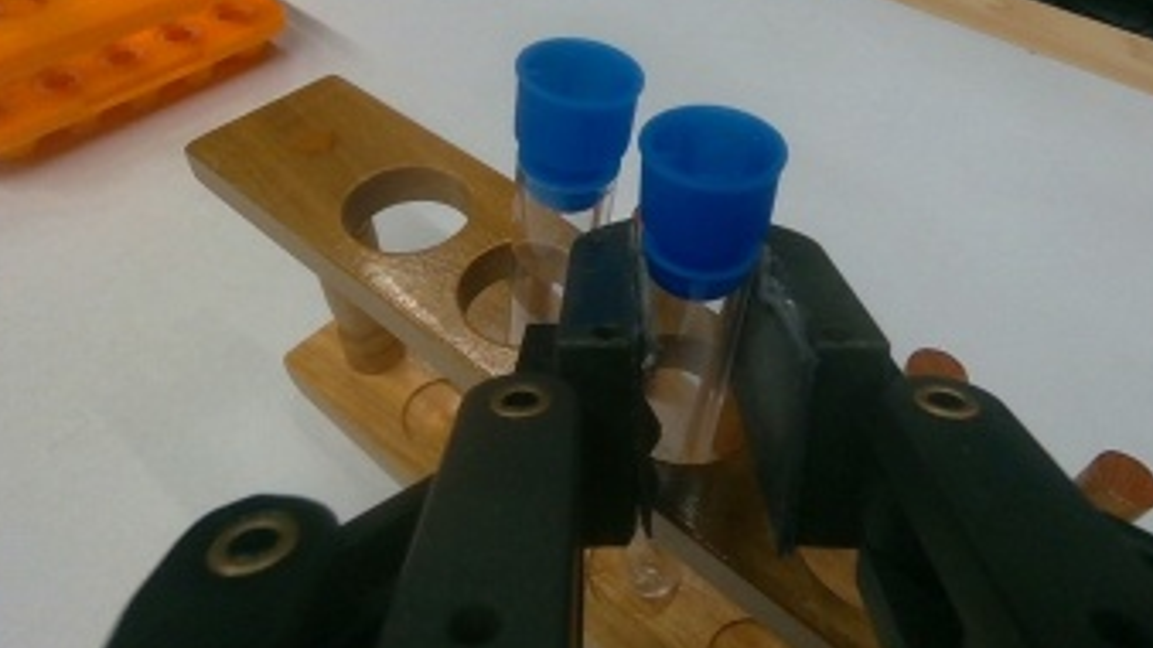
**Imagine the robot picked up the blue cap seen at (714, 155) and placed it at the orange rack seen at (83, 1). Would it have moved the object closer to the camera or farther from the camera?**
farther

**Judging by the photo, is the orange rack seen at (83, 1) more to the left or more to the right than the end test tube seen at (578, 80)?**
left

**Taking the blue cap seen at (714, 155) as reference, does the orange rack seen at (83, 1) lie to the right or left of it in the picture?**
left

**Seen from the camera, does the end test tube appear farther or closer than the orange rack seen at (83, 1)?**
closer

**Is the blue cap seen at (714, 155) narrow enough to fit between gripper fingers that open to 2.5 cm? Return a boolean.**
true

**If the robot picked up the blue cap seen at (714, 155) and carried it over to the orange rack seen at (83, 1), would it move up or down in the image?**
up

